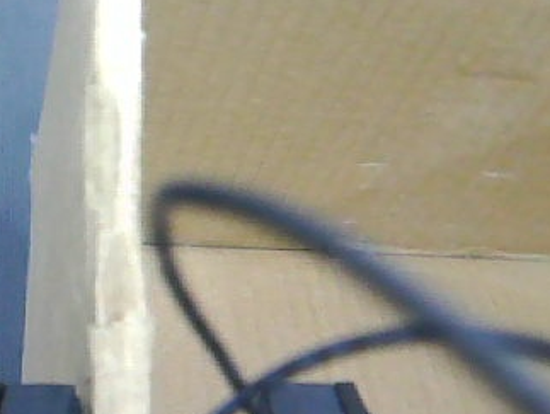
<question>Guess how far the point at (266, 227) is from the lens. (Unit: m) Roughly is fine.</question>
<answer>0.37 metres.</answer>
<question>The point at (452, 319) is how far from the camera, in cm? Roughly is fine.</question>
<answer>39 centimetres.</answer>
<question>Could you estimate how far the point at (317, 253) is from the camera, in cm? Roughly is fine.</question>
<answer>38 centimetres.</answer>
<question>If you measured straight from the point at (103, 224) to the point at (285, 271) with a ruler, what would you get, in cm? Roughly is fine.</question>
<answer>26 centimetres.</answer>
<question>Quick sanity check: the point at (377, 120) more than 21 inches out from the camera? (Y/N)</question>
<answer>N.</answer>
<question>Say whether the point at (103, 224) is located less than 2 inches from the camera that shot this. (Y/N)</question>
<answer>N.</answer>
